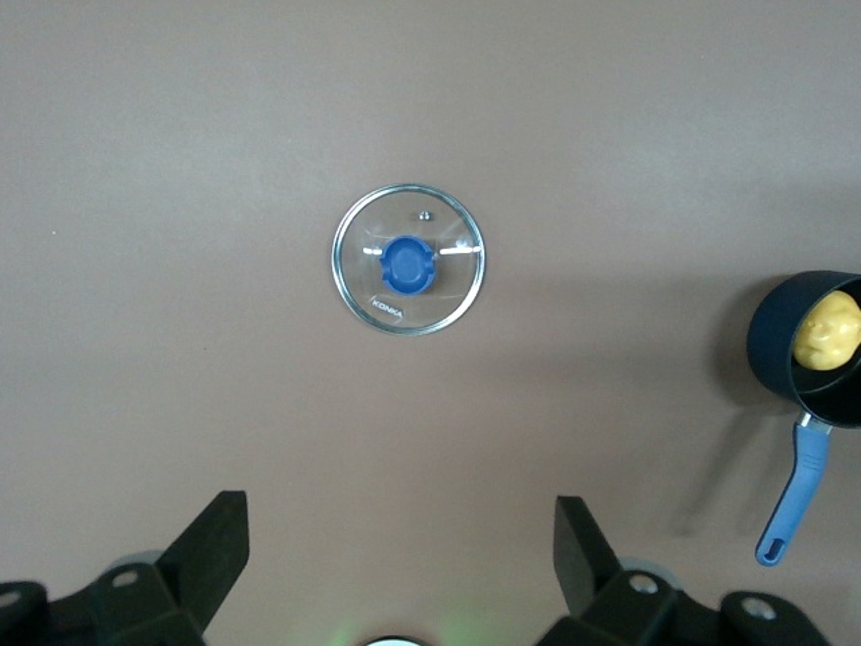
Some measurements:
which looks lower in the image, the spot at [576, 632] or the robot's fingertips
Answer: In the image, the spot at [576, 632] appears lower than the robot's fingertips.
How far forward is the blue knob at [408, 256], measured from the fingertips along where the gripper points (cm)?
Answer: Around 39.2 cm forward.
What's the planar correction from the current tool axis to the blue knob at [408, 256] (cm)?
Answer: It's 1.8 cm left and 10.4 cm up in the gripper's frame.
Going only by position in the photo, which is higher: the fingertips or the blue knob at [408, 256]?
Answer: In the photo, the blue knob at [408, 256] appears higher than the fingertips.
